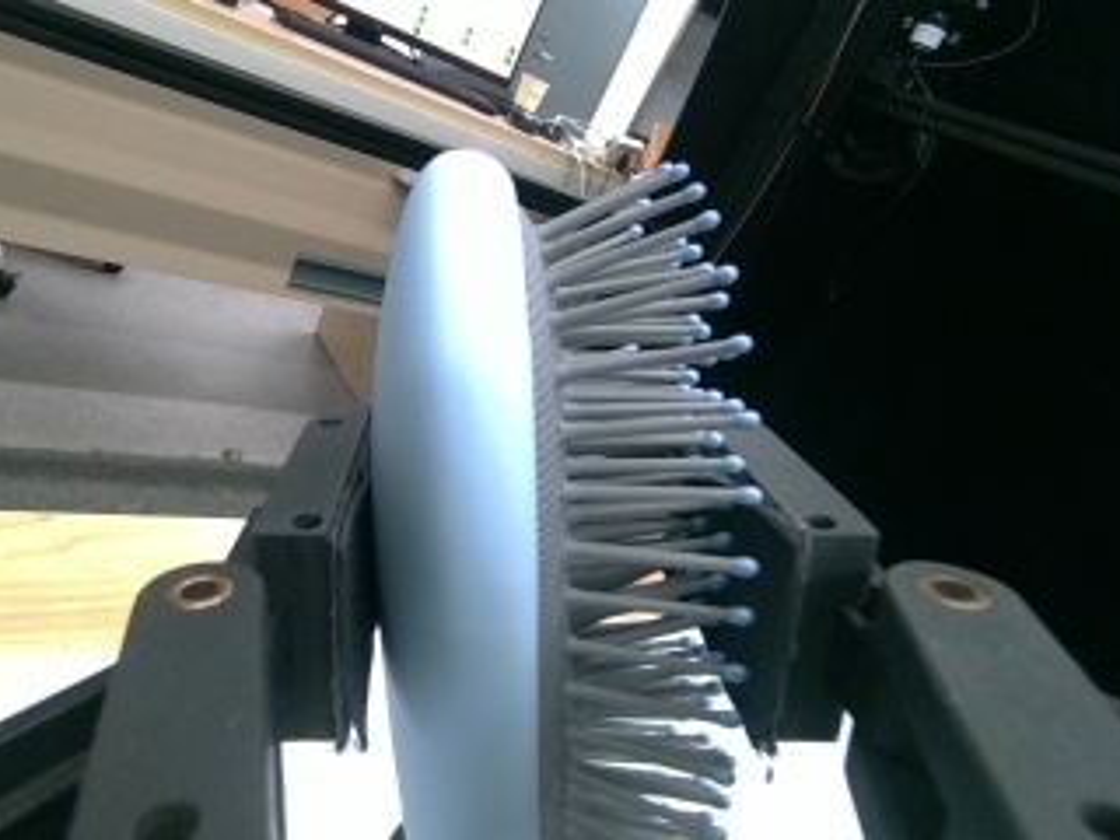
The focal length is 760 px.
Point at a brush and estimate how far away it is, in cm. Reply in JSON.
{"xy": [561, 481], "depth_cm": 8.7}
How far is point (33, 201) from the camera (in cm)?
113.5
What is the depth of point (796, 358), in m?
1.348
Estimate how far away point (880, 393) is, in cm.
122.1
